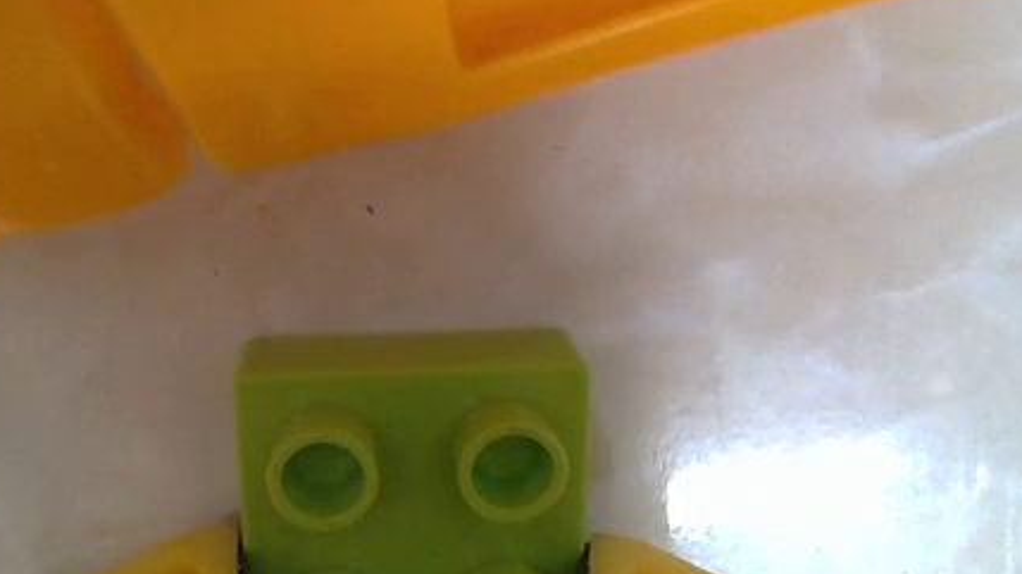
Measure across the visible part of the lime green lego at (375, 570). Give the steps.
True span ≈ 2.9 cm
Opposite edges: (248, 570), (577, 570)
Span in pixels = 577 - 248 = 329 px
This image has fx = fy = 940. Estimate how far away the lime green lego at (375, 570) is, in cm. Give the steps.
Distance from the camera = focal length * true span / span in pixels = 940 * 2.9 / 329 = 8.3 cm
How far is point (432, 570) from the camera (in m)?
0.09
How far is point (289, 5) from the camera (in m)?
0.04
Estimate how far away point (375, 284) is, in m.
0.09
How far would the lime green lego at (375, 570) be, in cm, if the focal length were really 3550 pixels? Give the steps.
Distance from the camera = focal length * true span / span in pixels = 3550 * 2.9 / 329 = 31.3 cm
